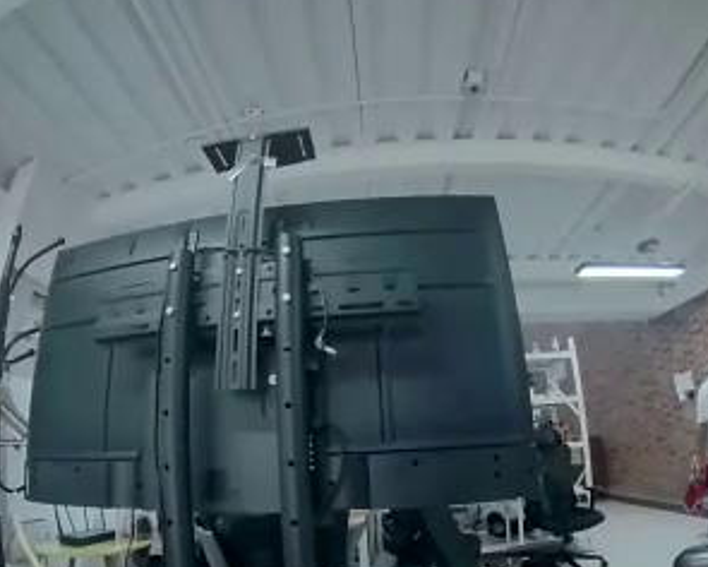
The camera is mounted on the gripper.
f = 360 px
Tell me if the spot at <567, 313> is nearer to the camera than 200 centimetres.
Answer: nope
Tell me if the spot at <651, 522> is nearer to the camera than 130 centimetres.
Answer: nope
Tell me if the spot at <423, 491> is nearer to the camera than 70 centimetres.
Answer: yep
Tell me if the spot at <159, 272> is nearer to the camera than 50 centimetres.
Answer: nope
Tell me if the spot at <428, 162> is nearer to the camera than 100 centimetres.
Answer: nope
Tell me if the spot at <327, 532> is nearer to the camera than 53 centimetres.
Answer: nope
